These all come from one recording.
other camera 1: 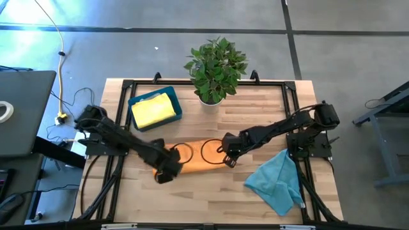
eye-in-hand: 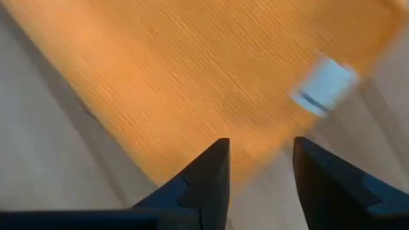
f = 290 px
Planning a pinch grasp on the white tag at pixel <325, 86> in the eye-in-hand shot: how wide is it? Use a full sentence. The estimated width of the white tag at pixel <325, 86> in the eye-in-hand shot is 2.7 cm.
